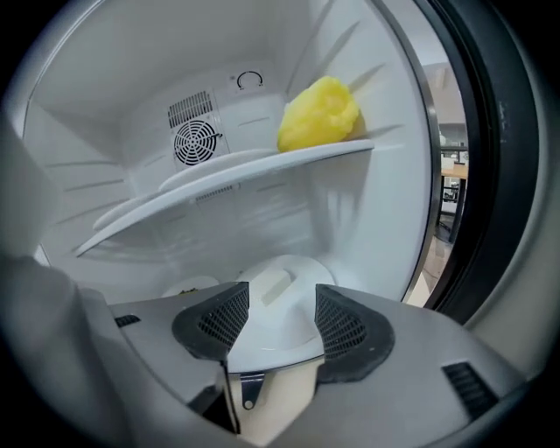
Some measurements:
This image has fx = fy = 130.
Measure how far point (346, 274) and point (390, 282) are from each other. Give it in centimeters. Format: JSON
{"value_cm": 7.5}
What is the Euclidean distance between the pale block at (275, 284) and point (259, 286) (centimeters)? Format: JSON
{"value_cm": 2.2}
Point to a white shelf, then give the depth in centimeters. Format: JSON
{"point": [262, 171], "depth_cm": 7.7}
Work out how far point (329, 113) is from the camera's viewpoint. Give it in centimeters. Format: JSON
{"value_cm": 6.7}
